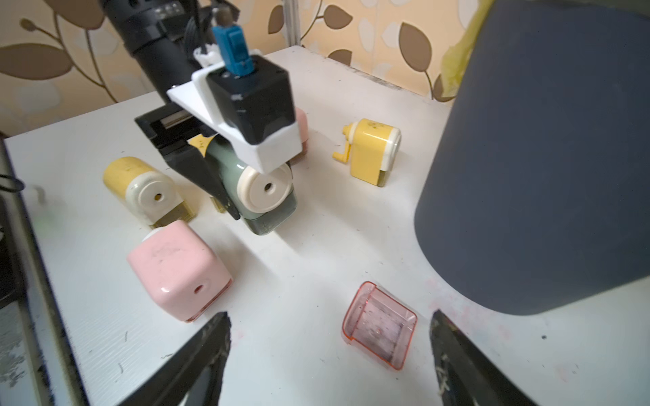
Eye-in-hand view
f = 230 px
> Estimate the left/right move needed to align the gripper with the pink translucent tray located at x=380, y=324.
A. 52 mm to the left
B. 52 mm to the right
B
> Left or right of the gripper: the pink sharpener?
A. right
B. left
B
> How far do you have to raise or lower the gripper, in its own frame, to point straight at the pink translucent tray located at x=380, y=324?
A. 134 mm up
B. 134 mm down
B
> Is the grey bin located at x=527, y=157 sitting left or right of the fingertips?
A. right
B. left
A
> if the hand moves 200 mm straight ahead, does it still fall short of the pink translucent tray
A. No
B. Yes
A
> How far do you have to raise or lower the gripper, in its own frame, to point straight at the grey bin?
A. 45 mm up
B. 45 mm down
A
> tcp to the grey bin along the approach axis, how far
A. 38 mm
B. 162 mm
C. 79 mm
C
